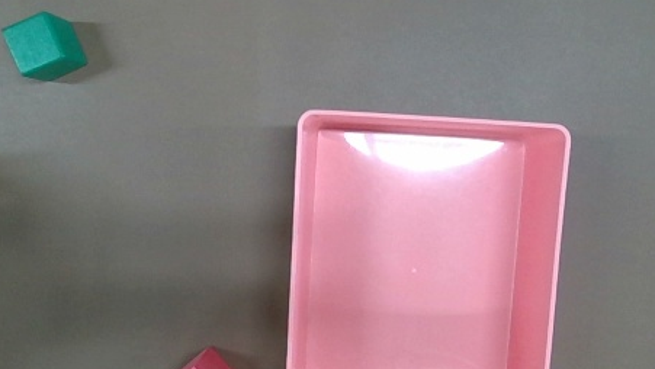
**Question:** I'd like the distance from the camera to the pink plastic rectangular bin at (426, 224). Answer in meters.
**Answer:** 0.595 meters.

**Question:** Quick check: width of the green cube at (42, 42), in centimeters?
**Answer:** 6.3 centimeters.

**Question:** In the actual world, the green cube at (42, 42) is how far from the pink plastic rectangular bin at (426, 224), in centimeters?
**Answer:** 42.3 centimeters.

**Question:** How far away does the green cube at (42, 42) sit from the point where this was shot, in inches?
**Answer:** 21.4 inches.

